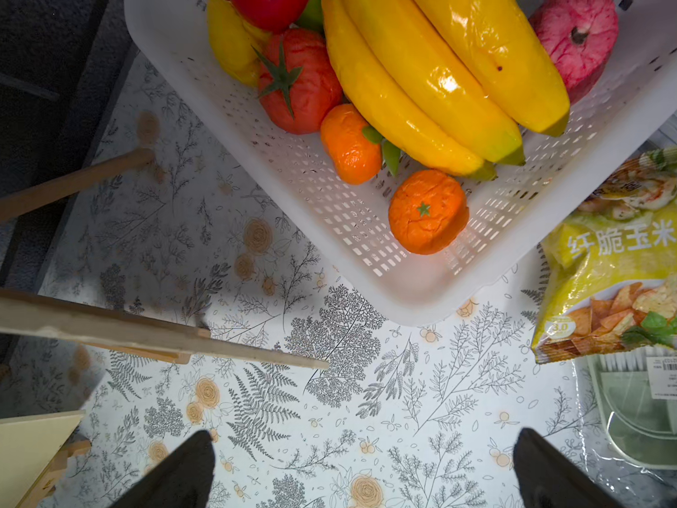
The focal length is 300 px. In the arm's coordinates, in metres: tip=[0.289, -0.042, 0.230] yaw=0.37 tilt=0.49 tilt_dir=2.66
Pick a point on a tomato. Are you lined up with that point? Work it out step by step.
Tomato: at (301, 89)
Spot straight below the gripper: (436, 306)
Offset right in the image ~ -0.101 m
Offset up in the image ~ 0.171 m
Image right, in the arm's axes = (cos(yaw), sin(yaw)) = (cos(0.37), sin(0.37)) = (0.932, 0.362)
Image up, in the arm's axes = (-sin(yaw), cos(yaw)) = (-0.362, 0.932)
Move = offset right * image right + offset up * image up = -0.101 * (0.932, 0.362) + 0.171 * (-0.362, 0.932) = (-0.156, 0.123) m
Goal = tip + move = (0.289, -0.042) + (-0.156, 0.123) = (0.133, 0.081) m
Distance to move = sqrt((-0.156)**2 + 0.123**2) = 0.199 m
Lined up (within 0.02 m)? 0.199 >= 0.02, so no
